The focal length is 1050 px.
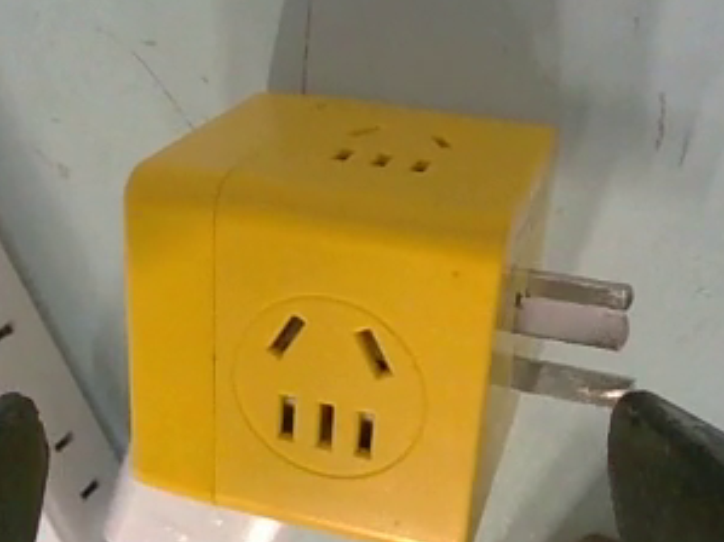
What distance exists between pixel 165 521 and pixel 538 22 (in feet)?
0.416

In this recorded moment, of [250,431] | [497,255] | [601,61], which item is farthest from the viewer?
[601,61]

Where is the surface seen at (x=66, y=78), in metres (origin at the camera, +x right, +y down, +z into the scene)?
(-0.063, -0.041, 0.219)

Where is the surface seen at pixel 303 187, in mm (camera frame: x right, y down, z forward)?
(-9, -12, 153)

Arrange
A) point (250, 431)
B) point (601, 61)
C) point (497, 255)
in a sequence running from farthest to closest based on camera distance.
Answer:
point (601, 61), point (250, 431), point (497, 255)

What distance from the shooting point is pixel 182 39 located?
20.8cm

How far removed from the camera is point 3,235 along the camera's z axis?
0.239m

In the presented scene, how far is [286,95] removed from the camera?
0.197 m

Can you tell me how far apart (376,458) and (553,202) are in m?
0.066

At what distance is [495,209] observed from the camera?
150 millimetres

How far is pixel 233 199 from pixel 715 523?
0.080 metres

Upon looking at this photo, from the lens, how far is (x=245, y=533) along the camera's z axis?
21.6cm

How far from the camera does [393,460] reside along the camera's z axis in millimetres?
160

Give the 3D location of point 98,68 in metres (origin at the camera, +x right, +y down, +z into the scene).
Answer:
(-0.055, -0.042, 0.216)

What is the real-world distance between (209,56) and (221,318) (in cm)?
7.1

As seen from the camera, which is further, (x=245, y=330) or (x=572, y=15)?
(x=572, y=15)

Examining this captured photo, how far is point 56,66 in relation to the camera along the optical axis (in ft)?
0.717

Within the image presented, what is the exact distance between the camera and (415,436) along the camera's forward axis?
15.7 cm

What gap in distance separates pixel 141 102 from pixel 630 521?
5.14 inches

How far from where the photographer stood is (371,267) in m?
0.148

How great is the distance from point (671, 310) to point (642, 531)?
0.074m

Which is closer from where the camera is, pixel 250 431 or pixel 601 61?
pixel 250 431

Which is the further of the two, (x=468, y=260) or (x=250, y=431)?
(x=250, y=431)
